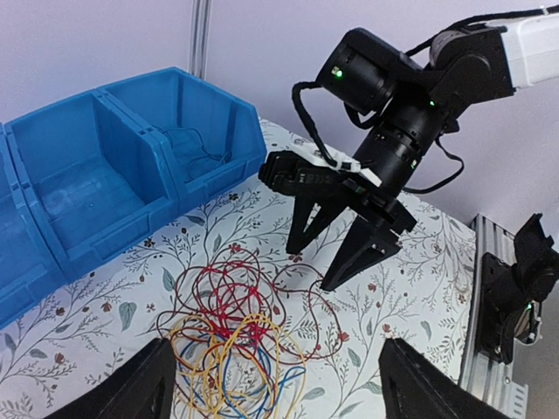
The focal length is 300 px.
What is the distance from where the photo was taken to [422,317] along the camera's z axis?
1.075ft

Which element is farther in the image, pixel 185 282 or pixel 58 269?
pixel 185 282

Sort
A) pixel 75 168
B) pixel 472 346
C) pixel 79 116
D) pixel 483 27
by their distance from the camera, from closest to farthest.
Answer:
pixel 483 27
pixel 472 346
pixel 79 116
pixel 75 168

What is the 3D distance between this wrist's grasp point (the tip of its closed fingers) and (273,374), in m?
0.197

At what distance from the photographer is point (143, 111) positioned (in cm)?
46.0

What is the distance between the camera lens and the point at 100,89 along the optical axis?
1.212 ft

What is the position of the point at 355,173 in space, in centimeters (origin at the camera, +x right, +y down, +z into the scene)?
(6.2, -2.6, 22.9)

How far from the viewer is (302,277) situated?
1.134 feet

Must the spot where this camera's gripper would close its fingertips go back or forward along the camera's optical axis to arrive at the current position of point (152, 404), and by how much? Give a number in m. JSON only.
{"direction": "back", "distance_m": 0.017}

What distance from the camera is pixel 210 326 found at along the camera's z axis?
275 mm

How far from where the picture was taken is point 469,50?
0.176m

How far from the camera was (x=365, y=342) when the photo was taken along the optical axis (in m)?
0.295

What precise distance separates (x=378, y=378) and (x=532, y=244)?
252 millimetres

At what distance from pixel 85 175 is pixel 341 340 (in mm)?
421

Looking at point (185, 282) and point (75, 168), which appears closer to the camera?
point (185, 282)

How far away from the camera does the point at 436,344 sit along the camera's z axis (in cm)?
30.1

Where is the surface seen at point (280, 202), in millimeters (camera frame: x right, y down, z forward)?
(6, -4, 431)

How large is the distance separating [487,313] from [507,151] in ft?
0.971

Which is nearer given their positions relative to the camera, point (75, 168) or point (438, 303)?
point (438, 303)

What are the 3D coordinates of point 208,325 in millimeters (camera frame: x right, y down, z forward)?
(-69, 121, 279)

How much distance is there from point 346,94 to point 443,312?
0.303 meters

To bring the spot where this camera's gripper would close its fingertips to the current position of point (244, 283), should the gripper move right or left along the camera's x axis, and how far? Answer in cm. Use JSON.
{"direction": "left", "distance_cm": 3.7}

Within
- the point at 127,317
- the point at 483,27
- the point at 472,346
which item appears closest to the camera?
the point at 483,27

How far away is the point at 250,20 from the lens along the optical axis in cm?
55.3

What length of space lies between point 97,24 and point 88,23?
0.75 inches

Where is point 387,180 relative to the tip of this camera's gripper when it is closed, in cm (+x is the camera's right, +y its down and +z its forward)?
(9.4, -7.3, 14.9)
